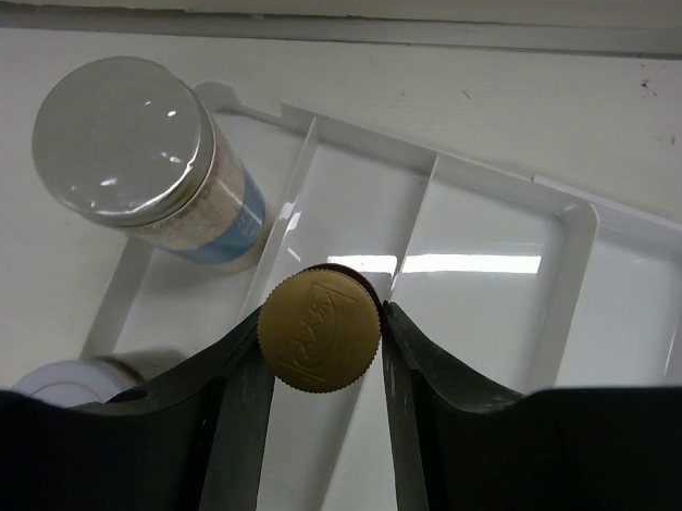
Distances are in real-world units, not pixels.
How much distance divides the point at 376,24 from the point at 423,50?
0.041m

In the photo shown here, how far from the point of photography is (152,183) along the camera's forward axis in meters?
0.138

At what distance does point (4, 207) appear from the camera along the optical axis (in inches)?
11.49

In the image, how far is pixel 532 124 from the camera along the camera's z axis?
0.990 ft

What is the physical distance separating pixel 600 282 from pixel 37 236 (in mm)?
378

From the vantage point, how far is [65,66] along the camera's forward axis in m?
0.307

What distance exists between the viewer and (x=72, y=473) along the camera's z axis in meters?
0.041

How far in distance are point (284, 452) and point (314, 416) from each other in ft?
0.094

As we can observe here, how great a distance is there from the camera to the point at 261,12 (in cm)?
31.5

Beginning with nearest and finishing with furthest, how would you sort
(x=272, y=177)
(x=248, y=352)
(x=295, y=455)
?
(x=248, y=352) → (x=295, y=455) → (x=272, y=177)

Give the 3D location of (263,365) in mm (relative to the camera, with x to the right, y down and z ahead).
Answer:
(-20, 29, 113)

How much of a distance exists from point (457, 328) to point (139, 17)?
12.56 inches

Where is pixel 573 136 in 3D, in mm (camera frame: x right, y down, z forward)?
(165, -84, 300)

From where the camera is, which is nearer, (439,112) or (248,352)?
(248,352)

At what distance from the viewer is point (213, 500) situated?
7.4 centimetres

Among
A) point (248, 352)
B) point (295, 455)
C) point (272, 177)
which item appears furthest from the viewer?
point (272, 177)

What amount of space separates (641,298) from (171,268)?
0.311 meters

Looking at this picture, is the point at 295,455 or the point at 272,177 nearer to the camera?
the point at 295,455

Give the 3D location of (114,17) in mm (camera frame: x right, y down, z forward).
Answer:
(-167, -176, 317)

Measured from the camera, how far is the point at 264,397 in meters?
0.114

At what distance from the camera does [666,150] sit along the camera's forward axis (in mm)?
298

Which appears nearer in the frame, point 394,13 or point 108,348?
point 108,348

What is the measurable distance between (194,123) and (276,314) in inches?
3.10
